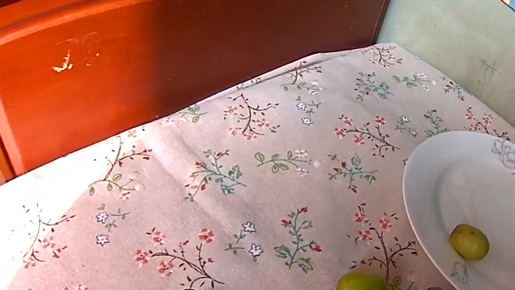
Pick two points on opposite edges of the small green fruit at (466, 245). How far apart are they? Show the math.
Actual span: about 2.4 cm
Opposite edges: (459, 255), (479, 229)
Span in pixels = sqrt((479 - 459)^2 + (255 - 229)^2) = 33 px
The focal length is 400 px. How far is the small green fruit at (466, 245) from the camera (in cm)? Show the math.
Depth = focal length * actual span / span in pixels = 400 * 2.4 / 33 = 29.1 cm
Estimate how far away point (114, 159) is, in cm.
27.7
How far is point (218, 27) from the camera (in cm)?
30.8
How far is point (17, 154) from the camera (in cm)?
24.4
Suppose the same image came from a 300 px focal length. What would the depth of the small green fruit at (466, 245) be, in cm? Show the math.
Depth = focal length * actual span / span in pixels = 300 * 2.4 / 33 = 21.8 cm
